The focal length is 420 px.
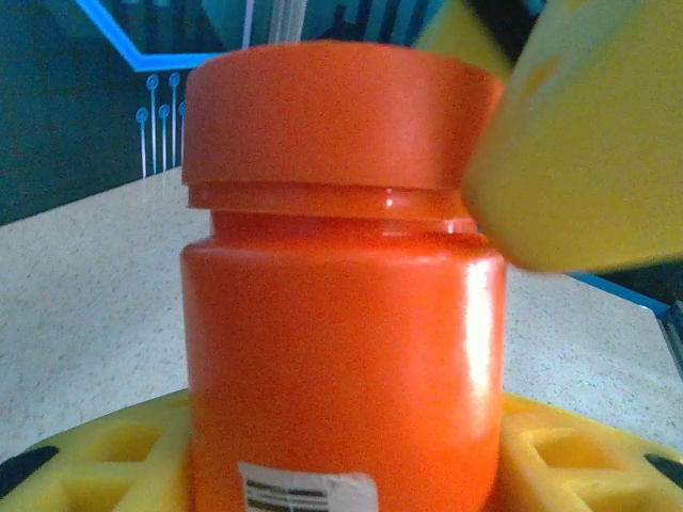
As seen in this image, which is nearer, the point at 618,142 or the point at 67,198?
the point at 618,142

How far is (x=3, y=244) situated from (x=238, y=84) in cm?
46.7

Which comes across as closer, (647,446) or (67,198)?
(647,446)

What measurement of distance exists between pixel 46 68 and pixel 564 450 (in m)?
0.51

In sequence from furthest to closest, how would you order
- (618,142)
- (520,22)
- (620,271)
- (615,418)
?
(620,271) > (615,418) > (520,22) > (618,142)

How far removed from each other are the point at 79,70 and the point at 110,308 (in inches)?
10.17

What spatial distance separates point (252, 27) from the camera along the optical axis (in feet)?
2.11

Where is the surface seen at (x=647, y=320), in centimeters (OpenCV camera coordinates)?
(41.8, 8.9, 56.1)

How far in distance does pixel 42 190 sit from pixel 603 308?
0.70 metres

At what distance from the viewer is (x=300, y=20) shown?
0.67m

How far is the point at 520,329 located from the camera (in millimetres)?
475

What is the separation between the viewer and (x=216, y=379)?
0.170 feet

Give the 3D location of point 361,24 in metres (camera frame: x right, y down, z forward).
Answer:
(0.031, -0.363, 0.647)

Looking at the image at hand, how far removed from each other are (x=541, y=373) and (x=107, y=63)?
570 millimetres

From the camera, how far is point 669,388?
1.471ft

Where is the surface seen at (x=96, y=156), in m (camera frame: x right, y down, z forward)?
(-0.289, -0.117, 0.486)

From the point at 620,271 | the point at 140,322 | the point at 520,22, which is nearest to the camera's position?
the point at 520,22

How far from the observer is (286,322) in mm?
46

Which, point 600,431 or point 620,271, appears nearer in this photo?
point 600,431

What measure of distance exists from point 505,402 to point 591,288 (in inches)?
24.53

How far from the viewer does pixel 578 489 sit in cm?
5.4

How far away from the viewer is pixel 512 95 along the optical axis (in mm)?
44

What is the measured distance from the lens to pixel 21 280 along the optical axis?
1.190ft
